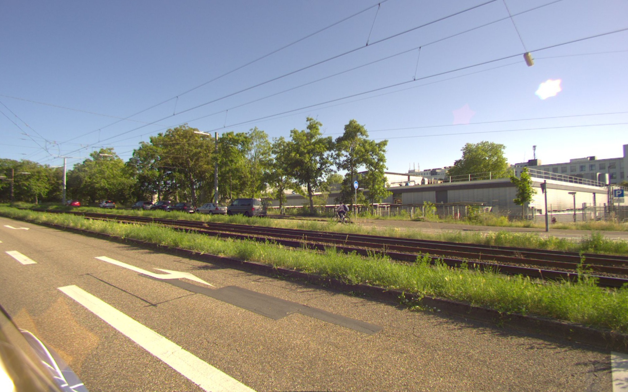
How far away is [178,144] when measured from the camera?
4983 cm

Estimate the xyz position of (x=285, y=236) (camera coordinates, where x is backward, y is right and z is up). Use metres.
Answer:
(-13.94, -1.00, -1.71)

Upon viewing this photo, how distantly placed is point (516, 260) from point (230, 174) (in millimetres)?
38181

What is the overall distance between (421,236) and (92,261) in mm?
10954

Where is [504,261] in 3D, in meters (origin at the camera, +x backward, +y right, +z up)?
(-8.57, 5.14, -1.70)

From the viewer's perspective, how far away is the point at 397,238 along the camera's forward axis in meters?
13.1

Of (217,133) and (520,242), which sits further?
(217,133)

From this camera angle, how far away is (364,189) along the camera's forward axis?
33073mm

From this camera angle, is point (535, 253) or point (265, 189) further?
point (265, 189)

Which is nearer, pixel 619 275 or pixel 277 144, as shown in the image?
pixel 619 275

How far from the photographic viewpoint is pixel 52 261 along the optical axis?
8.12 m

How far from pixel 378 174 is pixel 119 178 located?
65.8 metres

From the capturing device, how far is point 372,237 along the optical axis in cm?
1379

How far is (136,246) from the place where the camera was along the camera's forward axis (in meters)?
10.7

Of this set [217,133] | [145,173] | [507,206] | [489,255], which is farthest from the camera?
[145,173]

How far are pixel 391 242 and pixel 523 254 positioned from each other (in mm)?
4251

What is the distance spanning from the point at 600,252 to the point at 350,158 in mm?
26832

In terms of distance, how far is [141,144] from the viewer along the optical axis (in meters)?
53.8

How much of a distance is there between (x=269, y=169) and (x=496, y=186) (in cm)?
2941

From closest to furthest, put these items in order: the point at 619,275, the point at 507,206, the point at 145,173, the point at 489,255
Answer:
the point at 619,275
the point at 489,255
the point at 507,206
the point at 145,173

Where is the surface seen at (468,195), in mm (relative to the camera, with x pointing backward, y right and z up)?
(-45115, 22066, -98)

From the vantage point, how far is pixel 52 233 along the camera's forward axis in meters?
15.1

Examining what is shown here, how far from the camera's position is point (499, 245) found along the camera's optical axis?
10955 mm
